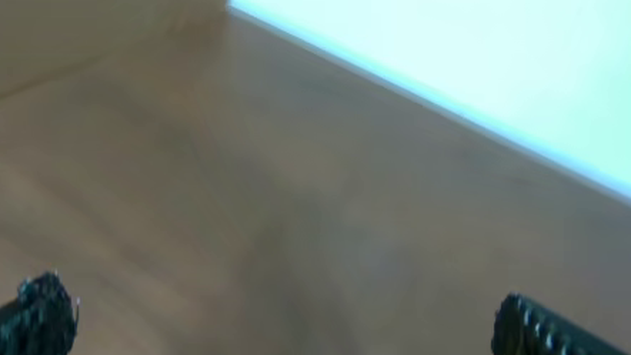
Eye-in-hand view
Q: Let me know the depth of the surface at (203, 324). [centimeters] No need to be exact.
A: around 41 cm
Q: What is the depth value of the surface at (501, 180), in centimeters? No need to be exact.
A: around 69 cm
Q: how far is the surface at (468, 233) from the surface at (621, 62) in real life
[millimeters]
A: around 335 mm
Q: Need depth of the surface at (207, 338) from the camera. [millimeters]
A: around 405 mm
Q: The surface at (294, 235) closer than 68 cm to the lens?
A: yes
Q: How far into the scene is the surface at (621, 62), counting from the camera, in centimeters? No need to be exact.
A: around 66 cm
